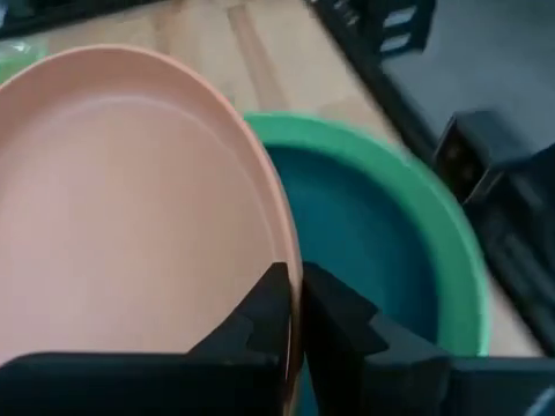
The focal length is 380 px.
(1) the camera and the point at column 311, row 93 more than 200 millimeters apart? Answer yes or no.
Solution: yes
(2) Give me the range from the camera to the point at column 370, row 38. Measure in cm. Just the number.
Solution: 61.9
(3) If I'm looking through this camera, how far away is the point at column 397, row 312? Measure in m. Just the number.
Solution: 0.201
